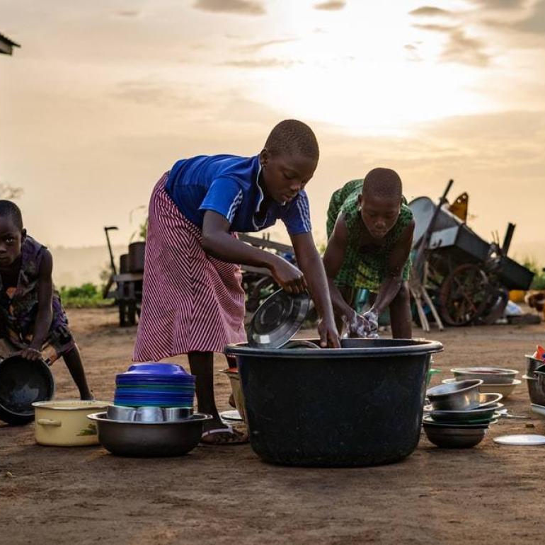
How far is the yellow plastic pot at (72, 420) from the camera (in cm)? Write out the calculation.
Edge pixels: (33, 404), (110, 404)
True size: about 33.3 cm
Size in pixels = 110 - 33 = 77 px
Focal length: about 1040 px
Distance = focal length * true size / size in pixels = 1040 * 33.3 / 77 = 449.8 cm
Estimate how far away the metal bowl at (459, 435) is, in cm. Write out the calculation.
Edge pixels: (422, 426), (488, 428)
True size: about 27.7 cm
Size in pixels = sqrt((488 - 422)^2 + (428 - 426)^2) = 66 px
Distance = focal length * true size / size in pixels = 1040 * 27.7 / 66 = 436.5 cm
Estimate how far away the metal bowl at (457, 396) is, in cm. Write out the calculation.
Edge pixels: (426, 397), (480, 393)
True size: about 22.8 cm
Size in pixels = sqrt((480 - 426)^2 + (397 - 393)^2) = 54 px
Distance = focal length * true size / size in pixels = 1040 * 22.8 / 54 = 439.1 cm
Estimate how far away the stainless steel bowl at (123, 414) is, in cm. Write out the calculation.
Edge pixels: (106, 412), (136, 415)
True size: about 12.0 cm
Size in pixels = sqrt((136 - 106)^2 + (415 - 412)^2) = 30 px
Distance = focal length * true size / size in pixels = 1040 * 12.0 / 30 = 416.0 cm
